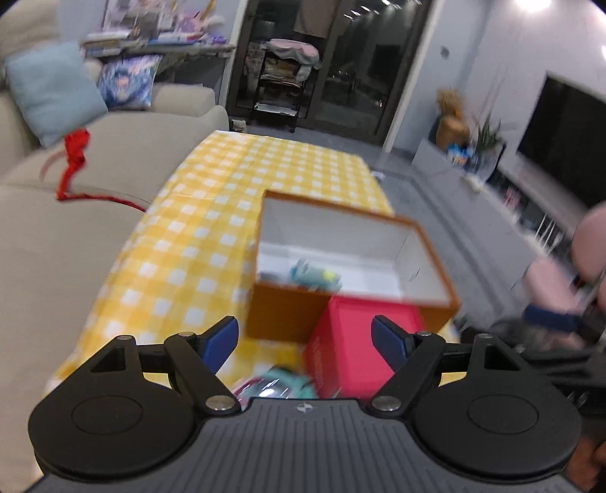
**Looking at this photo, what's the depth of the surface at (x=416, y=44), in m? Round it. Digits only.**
2.05

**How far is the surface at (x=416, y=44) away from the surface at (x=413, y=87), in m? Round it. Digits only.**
0.47

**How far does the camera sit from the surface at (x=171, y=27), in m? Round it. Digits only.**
1.43

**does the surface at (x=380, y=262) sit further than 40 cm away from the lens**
Yes

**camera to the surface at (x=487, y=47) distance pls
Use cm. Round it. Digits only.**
167

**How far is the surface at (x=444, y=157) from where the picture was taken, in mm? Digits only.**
2113

